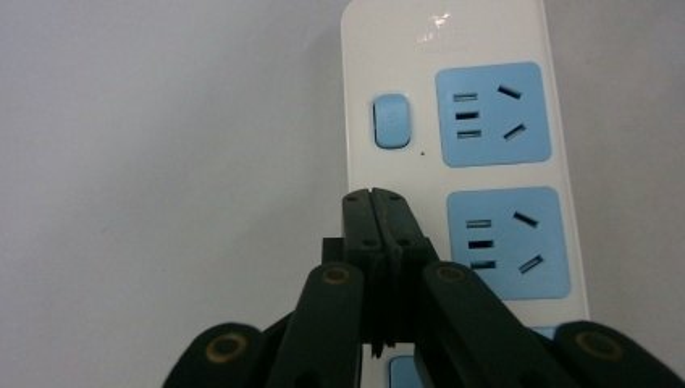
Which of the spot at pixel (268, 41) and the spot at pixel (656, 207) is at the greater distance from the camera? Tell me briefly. It would be the spot at pixel (268, 41).
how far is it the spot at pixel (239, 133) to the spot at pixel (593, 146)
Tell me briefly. Somewhere around 14.4 centimeters.
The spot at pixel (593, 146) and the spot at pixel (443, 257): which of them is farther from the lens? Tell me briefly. Looks like the spot at pixel (593, 146).
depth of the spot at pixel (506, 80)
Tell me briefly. Maybe 11.4 centimeters.
